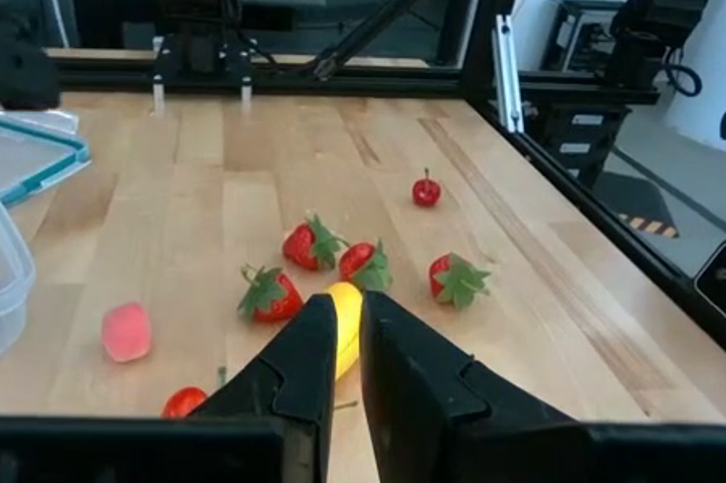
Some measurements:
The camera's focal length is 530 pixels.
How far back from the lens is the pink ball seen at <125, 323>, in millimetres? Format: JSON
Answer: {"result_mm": 292}
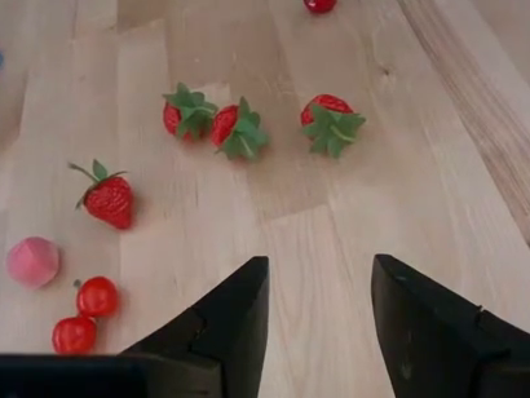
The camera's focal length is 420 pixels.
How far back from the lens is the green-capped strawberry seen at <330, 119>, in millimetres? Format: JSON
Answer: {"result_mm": 249}
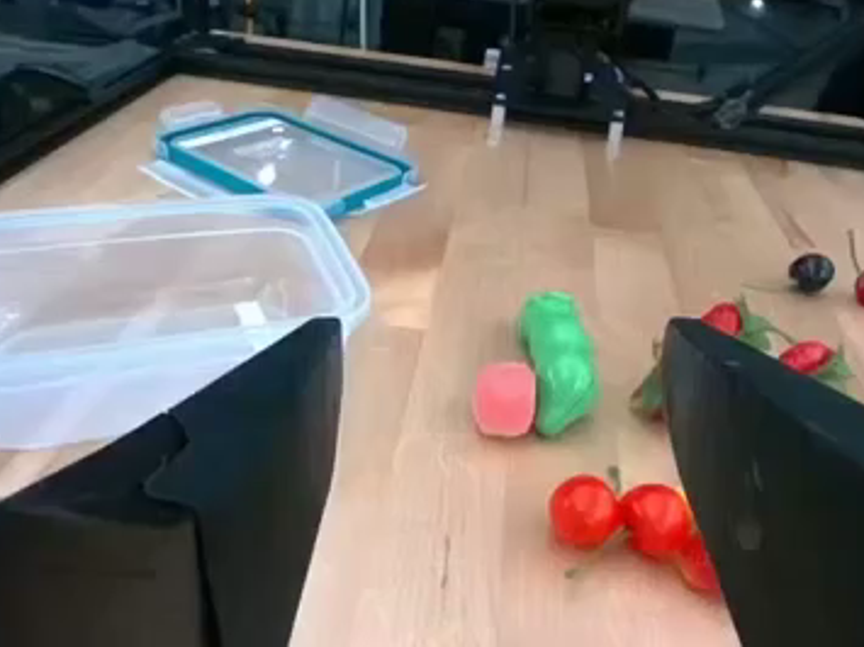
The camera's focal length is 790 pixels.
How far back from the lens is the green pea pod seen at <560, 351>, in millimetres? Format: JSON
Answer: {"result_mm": 353}
